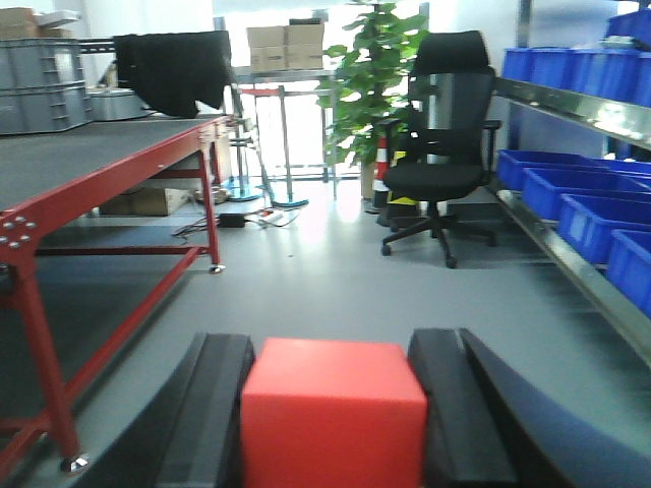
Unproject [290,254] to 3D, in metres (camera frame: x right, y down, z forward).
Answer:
(-0.189, 0.160, 2.778)

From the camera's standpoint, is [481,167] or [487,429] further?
[481,167]

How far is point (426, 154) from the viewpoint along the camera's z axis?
2.863 metres

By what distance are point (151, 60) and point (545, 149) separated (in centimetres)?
222.8

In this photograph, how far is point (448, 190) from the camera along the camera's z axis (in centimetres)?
238.6

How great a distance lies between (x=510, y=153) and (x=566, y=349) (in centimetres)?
122.9

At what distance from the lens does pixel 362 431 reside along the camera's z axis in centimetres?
8.5

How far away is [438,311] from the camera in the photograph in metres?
2.110

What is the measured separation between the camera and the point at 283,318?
6.971 feet

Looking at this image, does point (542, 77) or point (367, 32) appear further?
point (367, 32)

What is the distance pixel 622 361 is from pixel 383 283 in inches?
39.43

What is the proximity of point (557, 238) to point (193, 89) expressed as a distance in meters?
1.888

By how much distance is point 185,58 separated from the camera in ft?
8.379

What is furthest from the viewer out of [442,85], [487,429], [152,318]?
[442,85]

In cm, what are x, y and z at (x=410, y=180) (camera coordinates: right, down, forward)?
(42.4, -22.5, 247.3)

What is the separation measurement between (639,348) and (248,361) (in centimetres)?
151.1

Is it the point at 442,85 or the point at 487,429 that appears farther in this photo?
the point at 442,85

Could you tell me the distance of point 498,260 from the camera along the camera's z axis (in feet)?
8.338

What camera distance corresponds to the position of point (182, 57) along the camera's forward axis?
255.3 cm

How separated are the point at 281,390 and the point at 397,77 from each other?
10.998 ft

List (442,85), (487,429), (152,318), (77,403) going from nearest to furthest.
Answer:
(487,429) < (77,403) < (152,318) < (442,85)

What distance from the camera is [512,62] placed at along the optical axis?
244.7 cm

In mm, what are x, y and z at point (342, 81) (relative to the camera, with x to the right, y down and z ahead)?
(122, -985, 3425)
